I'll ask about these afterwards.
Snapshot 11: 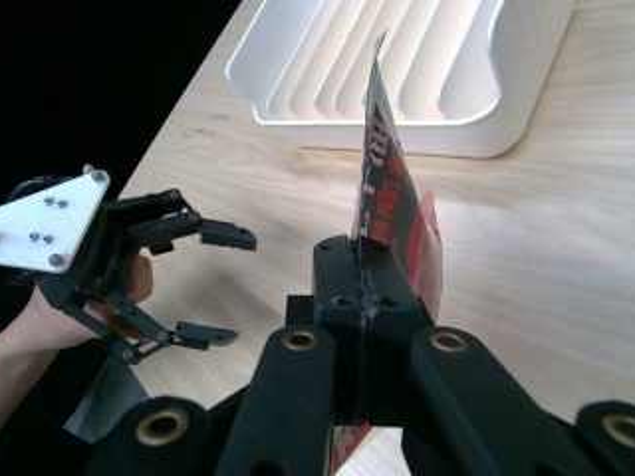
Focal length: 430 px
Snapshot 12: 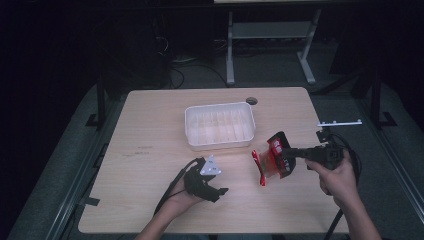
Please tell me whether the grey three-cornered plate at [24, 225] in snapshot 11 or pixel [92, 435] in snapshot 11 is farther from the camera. pixel [92, 435] in snapshot 11
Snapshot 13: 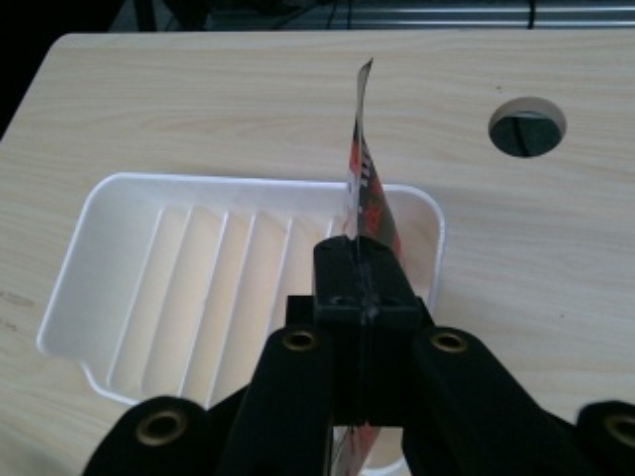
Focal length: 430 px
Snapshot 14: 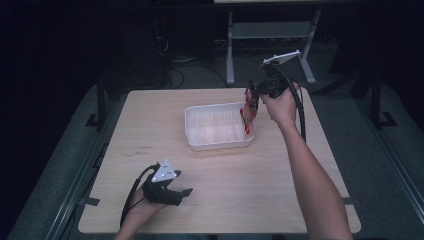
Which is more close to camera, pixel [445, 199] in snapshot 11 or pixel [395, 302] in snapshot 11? pixel [395, 302] in snapshot 11
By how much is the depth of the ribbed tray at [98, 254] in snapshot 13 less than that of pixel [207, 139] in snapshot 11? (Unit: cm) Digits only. 24.1
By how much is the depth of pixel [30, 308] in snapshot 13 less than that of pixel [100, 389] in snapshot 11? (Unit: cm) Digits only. 105.4
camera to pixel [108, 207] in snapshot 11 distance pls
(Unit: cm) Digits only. 29.1
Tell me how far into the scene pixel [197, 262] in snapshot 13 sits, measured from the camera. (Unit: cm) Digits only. 28.4
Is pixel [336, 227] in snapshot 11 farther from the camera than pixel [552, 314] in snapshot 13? yep
